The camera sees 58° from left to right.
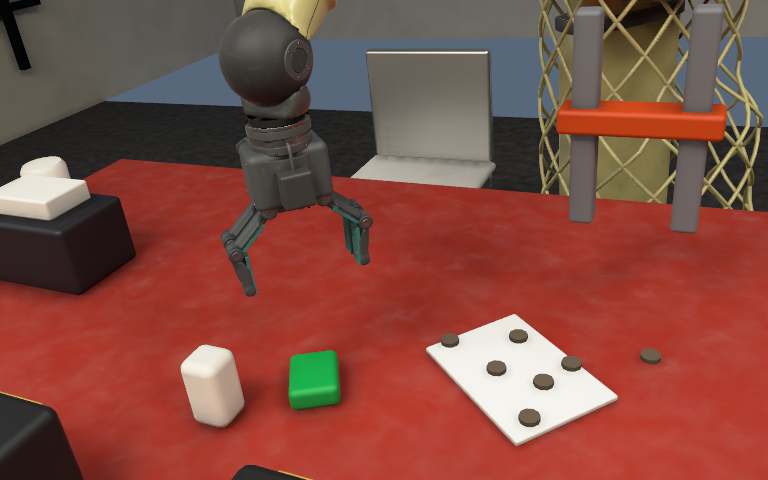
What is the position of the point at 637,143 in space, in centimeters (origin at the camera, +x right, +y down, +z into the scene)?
(60.9, -23.2, 168.0)

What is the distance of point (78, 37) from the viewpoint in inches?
193.02

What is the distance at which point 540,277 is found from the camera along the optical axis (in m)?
1.041

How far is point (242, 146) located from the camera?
69.7 centimetres

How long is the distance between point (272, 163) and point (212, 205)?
30.24 inches

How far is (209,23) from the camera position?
242.27 inches

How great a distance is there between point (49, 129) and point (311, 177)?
4579 mm

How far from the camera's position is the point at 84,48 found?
195.27 inches

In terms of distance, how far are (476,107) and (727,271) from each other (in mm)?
1212

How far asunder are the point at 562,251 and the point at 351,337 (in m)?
0.376

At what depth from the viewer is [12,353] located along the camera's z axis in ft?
3.282

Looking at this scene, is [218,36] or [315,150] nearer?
[315,150]

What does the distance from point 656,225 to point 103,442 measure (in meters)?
0.881

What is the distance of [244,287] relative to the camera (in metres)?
0.719

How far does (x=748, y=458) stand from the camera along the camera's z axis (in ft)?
2.305

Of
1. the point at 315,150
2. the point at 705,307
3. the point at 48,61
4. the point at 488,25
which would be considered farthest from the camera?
the point at 488,25

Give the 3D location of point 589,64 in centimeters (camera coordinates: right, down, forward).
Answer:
(23.0, -19.6, 78.3)

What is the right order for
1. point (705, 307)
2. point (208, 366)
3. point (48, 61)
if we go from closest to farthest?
point (208, 366) < point (705, 307) < point (48, 61)

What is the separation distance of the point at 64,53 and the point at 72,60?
7.8 cm

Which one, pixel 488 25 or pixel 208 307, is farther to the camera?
pixel 488 25

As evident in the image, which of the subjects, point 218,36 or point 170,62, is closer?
point 170,62

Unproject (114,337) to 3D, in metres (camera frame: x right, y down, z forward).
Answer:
(-0.389, 0.141, 1.011)

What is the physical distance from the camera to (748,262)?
102.1 cm
